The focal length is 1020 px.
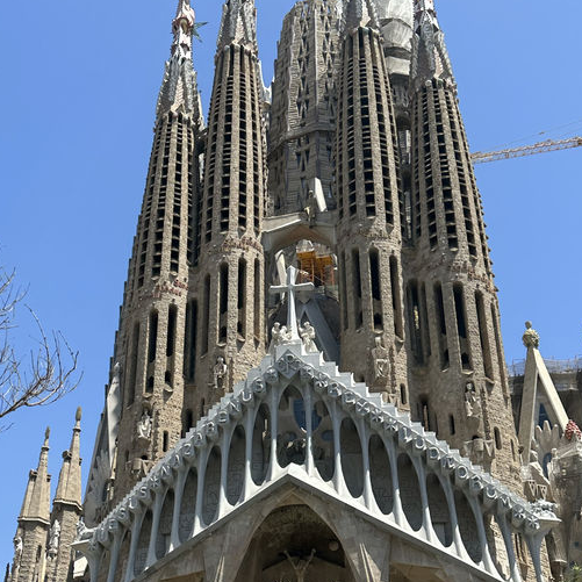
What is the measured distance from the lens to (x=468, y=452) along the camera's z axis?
1175 inches

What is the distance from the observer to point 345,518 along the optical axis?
2614 centimetres

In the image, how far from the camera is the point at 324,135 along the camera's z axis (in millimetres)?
48704

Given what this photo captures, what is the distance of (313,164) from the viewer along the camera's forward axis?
47429mm

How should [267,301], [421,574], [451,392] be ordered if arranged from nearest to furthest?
[421,574] → [451,392] → [267,301]

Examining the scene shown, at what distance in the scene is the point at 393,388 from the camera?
31.7 m

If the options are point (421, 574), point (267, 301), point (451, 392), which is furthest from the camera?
point (267, 301)

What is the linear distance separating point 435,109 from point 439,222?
5450 millimetres

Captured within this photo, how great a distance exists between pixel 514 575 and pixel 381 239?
1255 cm

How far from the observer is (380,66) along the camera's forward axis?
39.7 m

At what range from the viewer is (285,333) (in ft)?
99.8

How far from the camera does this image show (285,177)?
157ft

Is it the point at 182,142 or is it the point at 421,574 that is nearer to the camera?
the point at 421,574

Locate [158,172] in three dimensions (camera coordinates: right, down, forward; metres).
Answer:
(-4.92, -4.40, 37.85)

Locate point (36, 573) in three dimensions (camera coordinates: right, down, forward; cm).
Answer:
(-936, 1038, 3781)

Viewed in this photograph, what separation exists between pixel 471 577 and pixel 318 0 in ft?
127

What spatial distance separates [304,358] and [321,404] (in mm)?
1384

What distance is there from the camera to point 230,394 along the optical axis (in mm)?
28717

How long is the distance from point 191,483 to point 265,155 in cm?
1602

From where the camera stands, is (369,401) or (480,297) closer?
(369,401)

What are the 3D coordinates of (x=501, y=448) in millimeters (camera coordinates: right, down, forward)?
(6172, 4635, 30218)

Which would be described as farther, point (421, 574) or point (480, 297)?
point (480, 297)

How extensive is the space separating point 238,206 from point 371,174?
4.86 m
